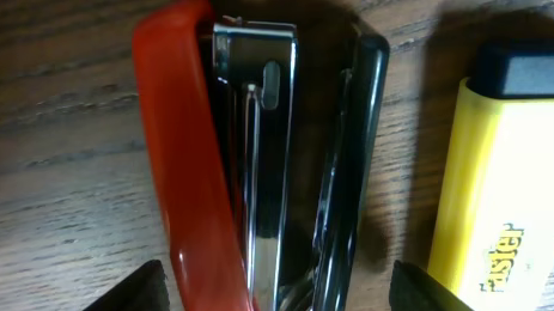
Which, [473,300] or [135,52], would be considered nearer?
[135,52]

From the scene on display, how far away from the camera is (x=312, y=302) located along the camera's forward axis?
0.312ft

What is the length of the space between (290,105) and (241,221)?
0.085 ft

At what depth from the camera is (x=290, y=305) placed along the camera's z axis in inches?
3.75

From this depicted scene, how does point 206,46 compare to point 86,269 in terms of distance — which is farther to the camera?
point 86,269

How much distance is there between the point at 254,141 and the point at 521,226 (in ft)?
0.189

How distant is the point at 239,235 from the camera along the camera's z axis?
0.079m

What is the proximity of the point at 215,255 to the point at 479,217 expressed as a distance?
0.053m

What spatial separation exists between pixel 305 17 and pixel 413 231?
5.9 centimetres

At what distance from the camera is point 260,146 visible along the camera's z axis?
70mm

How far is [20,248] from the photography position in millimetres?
105

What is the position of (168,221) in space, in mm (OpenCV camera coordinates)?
(-20, 12, 74)

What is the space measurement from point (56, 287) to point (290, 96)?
0.303 ft

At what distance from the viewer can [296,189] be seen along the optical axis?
0.302 feet

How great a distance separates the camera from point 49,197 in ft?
0.317

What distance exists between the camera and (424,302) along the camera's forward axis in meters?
0.075

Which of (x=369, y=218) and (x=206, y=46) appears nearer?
(x=206, y=46)

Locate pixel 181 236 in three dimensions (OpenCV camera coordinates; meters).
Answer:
(-0.018, 0.015, 0.074)

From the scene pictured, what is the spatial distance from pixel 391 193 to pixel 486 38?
0.039 meters

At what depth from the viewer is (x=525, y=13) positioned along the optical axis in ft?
0.234

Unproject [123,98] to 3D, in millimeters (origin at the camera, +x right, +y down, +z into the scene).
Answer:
(-33, -12, 83)
